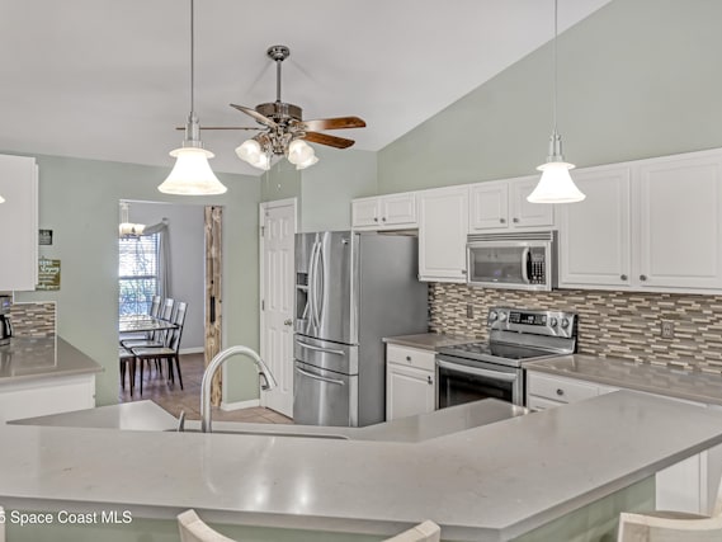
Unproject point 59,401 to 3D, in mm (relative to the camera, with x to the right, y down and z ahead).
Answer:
(-1555, 673, 2891)

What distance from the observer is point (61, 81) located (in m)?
3.45

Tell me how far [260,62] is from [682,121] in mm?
2479

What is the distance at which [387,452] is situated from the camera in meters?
1.43

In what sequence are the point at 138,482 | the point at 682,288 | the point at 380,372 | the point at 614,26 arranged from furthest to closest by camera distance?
the point at 380,372 > the point at 614,26 > the point at 682,288 > the point at 138,482

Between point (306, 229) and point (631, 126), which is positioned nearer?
point (631, 126)

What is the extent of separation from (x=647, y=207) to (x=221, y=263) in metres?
3.76

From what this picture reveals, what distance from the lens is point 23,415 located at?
9.23ft

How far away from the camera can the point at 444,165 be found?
4538mm

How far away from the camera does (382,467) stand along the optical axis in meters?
1.33

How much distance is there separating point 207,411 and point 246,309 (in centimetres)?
369

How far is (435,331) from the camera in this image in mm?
4570

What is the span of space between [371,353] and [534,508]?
3.11m

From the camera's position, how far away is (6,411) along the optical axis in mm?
2758

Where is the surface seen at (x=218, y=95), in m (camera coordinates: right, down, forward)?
(-0.97, -1.19, 3.82)

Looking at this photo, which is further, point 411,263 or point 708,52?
point 411,263

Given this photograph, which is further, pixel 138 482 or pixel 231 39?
pixel 231 39

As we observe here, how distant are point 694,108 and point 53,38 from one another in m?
3.49

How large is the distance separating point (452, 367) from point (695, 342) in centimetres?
141

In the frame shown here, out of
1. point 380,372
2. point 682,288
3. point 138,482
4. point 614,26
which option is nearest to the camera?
point 138,482

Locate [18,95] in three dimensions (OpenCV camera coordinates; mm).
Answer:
(-2184, -1116, 3582)

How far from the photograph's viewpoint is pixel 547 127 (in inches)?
149

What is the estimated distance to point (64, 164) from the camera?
14.8 feet
